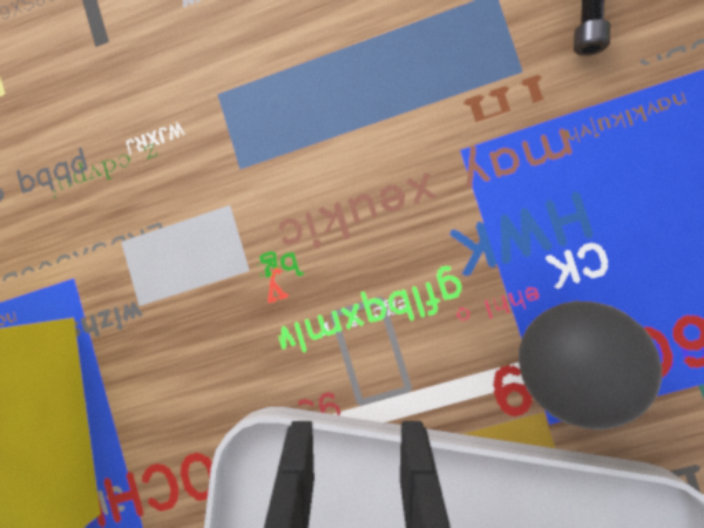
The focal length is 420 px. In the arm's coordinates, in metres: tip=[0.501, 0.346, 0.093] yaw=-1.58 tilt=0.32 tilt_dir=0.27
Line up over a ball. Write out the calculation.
Ball: pixel (590, 365)
Going straight down, the gripper lands at: (371, 382)
Offset right in the picture: about 0.069 m
Offset up in the picture: about 0.018 m
Picture right, in the arm's axes = (cos(yaw), sin(yaw)) = (cos(-1.58), sin(-1.58)) = (-0.009, -1.000)
Picture up, in the arm's axes = (-sin(yaw), cos(yaw)) = (1.000, -0.009)
Move = offset right * picture right + offset up * picture up = 0.069 * (-0.009, -1.000) + 0.018 * (1.000, -0.009) = (0.017, -0.069) m
New position = tip + move = (0.501, 0.346) + (0.017, -0.069) = (0.518, 0.277) m
Distance to move = sqrt(0.017^2 + (-0.069)^2) = 0.071 m
Lined up before the move (within 0.02 m)? 0.071 >= 0.02, so no
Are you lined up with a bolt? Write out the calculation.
Bolt: pixel (591, 29)
Going straight down, the gripper lands at: (371, 382)
Offset right in the picture: about 0.083 m
Offset up in the picture: about 0.136 m
Picture right, in the arm's axes = (cos(yaw), sin(yaw)) = (cos(-1.58), sin(-1.58)) = (-0.009, -1.000)
Picture up, in the arm's axes = (-sin(yaw), cos(yaw)) = (1.000, -0.009)
Move = offset right * picture right + offset up * picture up = 0.083 * (-0.009, -1.000) + 0.136 * (1.000, -0.009) = (0.135, -0.084) m
New position = tip + move = (0.501, 0.346) + (0.135, -0.084) = (0.636, 0.262) m
Distance to move = sqrt(0.135^2 + (-0.084)^2) = 0.159 m
Lined up (within 0.02 m)? 0.159 >= 0.02, so no
